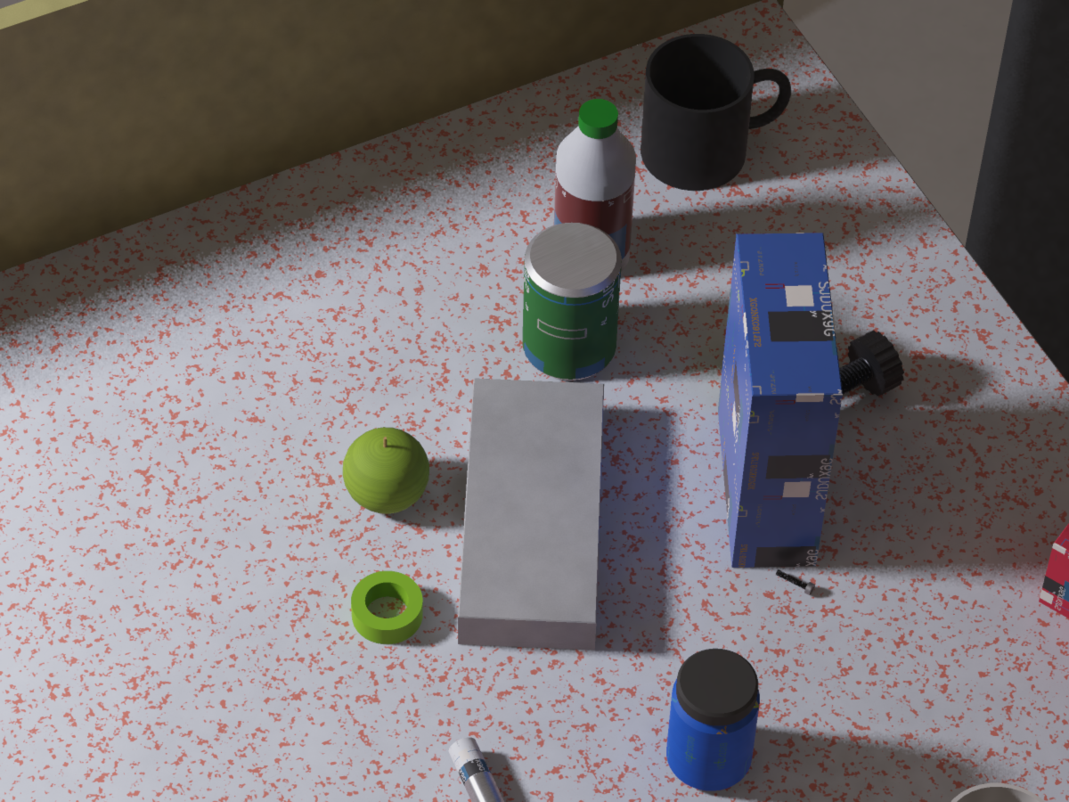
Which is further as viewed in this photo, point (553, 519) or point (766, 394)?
point (553, 519)

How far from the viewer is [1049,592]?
2363 millimetres

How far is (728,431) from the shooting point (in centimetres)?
240.3

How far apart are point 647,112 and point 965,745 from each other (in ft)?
1.976

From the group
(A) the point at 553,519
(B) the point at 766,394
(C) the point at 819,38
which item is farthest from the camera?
(C) the point at 819,38

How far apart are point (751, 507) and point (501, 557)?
18.7 cm

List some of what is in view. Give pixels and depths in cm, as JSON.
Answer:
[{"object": "mug", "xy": [702, 110], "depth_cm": 255.0}, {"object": "can", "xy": [571, 300], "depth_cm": 241.8}]

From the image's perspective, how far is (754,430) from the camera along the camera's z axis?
2.260 meters

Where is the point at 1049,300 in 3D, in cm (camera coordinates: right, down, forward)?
(49.9, -9.7, 310.1)

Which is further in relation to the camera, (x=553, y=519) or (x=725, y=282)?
(x=725, y=282)

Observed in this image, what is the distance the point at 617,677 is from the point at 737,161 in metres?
0.501

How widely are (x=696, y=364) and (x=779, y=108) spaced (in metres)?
0.252

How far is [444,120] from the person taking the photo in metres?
2.666

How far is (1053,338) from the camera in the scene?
3.122 metres

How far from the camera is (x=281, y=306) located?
8.336 ft

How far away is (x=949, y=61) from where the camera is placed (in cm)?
401.1

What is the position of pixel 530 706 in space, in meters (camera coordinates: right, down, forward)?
(-0.003, 0.221, 2.317)

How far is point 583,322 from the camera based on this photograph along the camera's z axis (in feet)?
8.006
